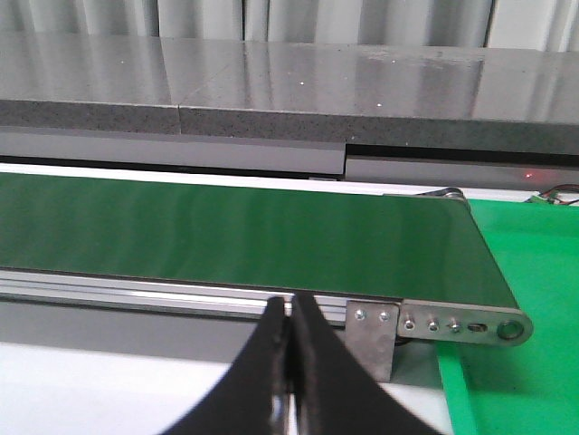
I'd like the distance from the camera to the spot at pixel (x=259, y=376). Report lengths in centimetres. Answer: 7.7 centimetres
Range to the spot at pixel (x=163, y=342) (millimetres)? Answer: 354 millimetres
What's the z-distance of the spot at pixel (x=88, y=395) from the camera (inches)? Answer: 12.2 inches
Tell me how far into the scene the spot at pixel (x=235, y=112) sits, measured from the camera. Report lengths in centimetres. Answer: 57.5 centimetres
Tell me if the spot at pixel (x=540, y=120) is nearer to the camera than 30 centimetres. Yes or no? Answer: no
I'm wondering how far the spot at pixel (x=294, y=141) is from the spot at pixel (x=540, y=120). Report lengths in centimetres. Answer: 30.8 centimetres
